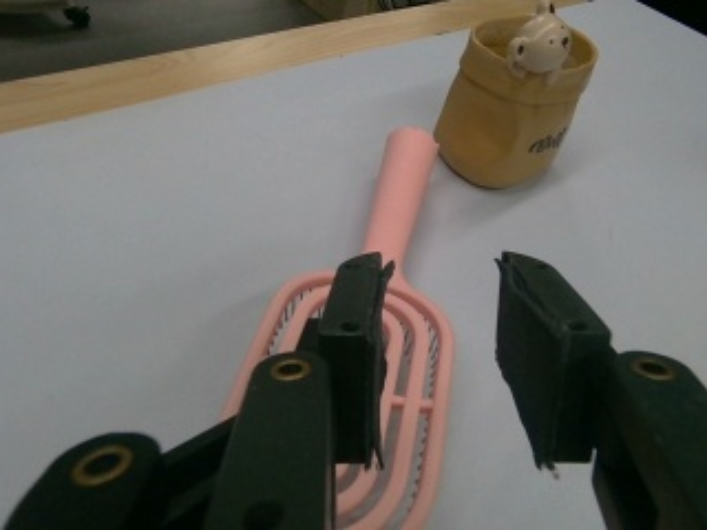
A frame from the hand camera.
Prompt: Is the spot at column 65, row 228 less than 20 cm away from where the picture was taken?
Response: no

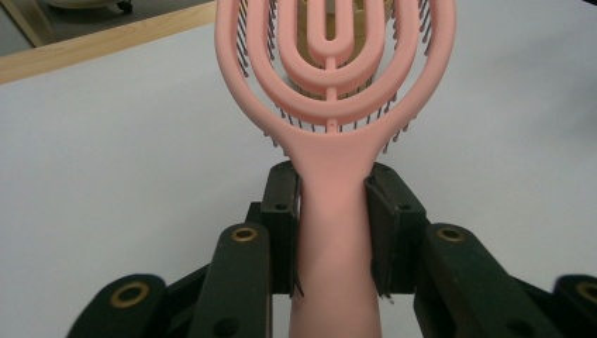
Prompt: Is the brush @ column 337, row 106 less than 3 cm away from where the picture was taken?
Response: no

